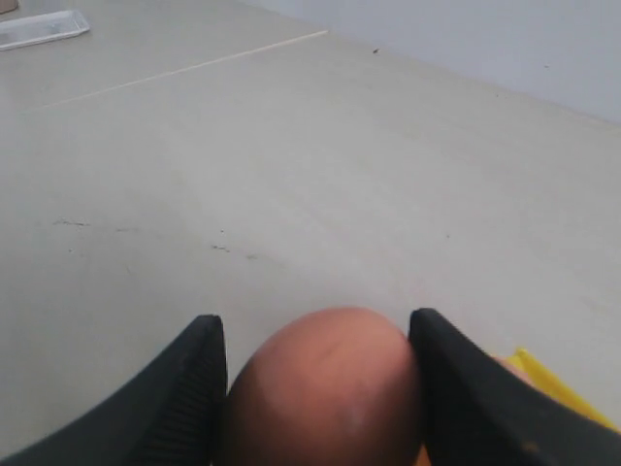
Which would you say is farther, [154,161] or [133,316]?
[154,161]

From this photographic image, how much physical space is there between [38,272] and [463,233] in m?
0.282

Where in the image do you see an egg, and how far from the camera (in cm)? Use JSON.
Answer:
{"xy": [325, 398], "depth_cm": 9.2}

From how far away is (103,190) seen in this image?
1.292 feet

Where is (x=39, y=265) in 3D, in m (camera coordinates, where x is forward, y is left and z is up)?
(0.323, 0.180, -0.034)

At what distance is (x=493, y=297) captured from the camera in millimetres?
273

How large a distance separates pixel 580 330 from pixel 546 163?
0.173 m

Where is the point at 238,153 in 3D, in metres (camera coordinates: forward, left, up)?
(0.431, 0.064, 0.054)

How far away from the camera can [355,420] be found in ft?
0.294

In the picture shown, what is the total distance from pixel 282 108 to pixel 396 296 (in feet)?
0.943

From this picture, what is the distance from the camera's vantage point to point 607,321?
10.02 inches

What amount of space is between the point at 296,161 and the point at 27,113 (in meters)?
0.334

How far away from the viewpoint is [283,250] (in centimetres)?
31.8

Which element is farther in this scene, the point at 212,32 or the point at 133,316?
the point at 212,32

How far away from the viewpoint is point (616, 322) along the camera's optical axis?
0.834ft

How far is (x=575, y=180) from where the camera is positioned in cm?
36.2

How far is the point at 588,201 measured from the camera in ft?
1.117

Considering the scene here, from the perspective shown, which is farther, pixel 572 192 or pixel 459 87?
pixel 459 87
